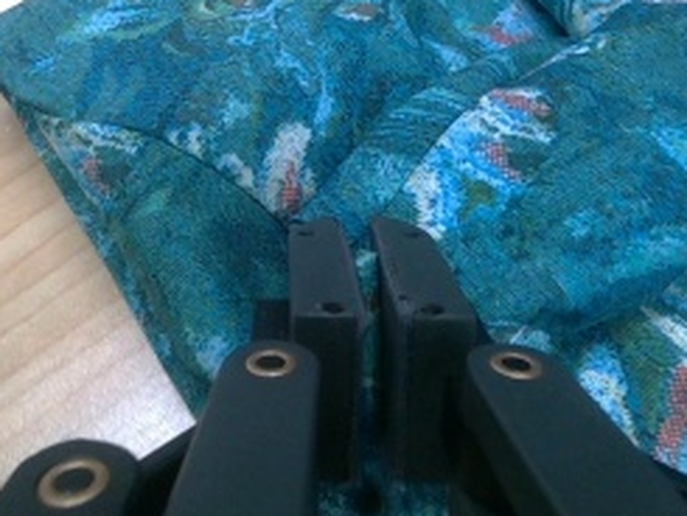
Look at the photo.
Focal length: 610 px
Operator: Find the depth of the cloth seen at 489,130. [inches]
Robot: 4.7 inches.
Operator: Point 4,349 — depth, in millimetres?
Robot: 112 millimetres.
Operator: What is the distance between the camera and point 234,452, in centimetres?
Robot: 5.8 centimetres.
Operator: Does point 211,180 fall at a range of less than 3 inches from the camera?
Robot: No.
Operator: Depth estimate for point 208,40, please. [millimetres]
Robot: 131 millimetres.
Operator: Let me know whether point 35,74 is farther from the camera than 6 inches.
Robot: No.
